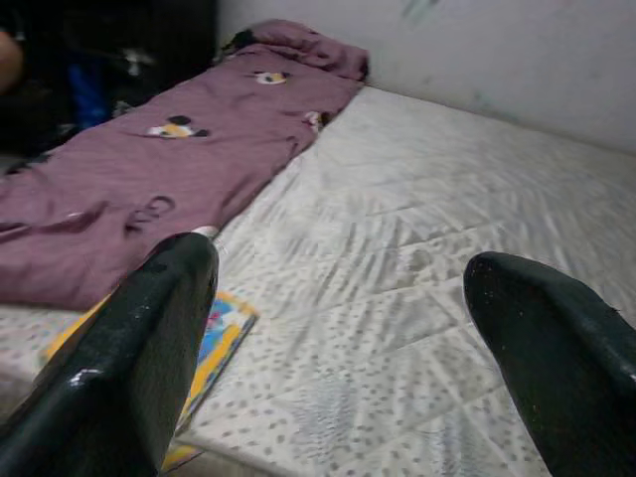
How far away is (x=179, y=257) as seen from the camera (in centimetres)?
8.4

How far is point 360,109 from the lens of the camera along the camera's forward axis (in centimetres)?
120.9

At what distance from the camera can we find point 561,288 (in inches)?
2.89

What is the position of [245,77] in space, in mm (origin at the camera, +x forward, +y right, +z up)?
(1185, -219, 477)

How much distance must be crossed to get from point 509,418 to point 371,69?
4.035 feet

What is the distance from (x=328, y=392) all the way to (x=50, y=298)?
0.34 m

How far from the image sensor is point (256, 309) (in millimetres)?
550

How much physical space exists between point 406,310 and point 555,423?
53.0 centimetres

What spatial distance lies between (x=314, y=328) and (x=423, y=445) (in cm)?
18.9

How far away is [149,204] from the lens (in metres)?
0.65

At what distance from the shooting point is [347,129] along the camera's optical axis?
42.40 inches

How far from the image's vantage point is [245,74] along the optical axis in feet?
3.94

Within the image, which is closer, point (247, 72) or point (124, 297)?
point (124, 297)

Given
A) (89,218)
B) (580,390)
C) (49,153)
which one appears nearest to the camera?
(580,390)

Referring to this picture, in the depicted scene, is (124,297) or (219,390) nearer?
(124,297)

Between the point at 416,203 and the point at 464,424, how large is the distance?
1.553 ft

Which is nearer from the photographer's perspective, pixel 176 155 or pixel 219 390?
pixel 219 390

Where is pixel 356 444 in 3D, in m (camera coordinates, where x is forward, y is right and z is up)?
(0.424, 0.037, -0.214)

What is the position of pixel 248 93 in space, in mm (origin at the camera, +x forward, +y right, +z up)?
(1089, -193, 392)

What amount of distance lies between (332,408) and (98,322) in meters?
0.43

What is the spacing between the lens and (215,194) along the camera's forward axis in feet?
2.29

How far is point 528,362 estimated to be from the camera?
0.252 ft

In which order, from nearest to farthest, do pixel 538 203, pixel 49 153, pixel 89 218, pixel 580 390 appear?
pixel 580 390 < pixel 89 218 < pixel 49 153 < pixel 538 203
